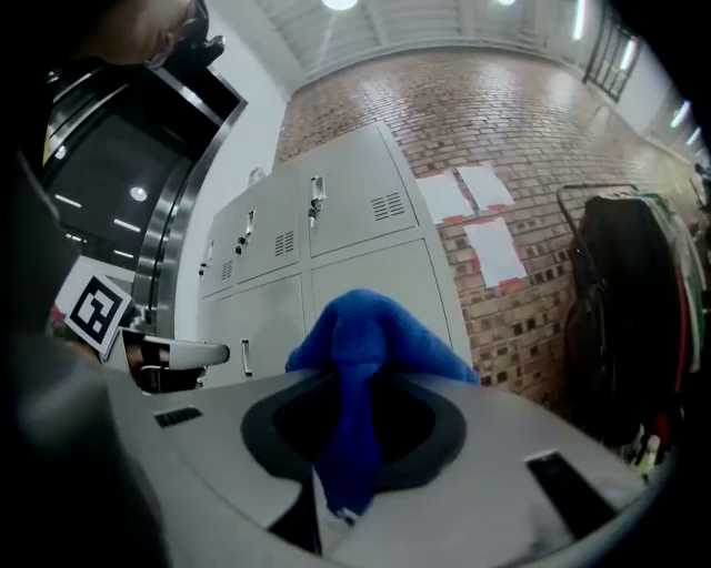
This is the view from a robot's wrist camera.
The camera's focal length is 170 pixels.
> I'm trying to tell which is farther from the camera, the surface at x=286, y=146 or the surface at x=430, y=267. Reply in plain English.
The surface at x=286, y=146, I'd say.
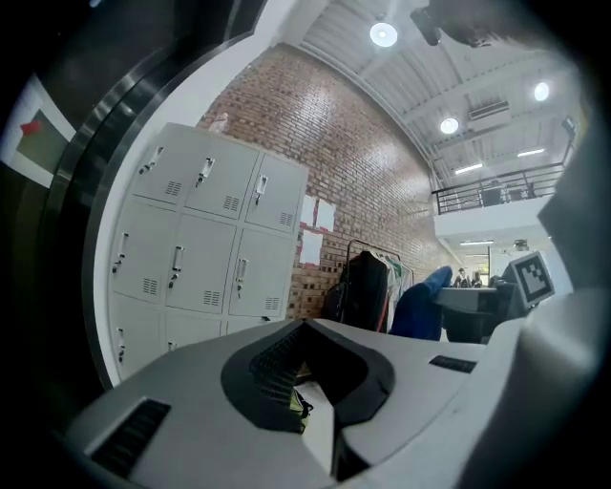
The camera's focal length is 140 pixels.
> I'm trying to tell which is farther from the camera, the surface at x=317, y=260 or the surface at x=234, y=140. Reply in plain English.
The surface at x=317, y=260, I'd say.
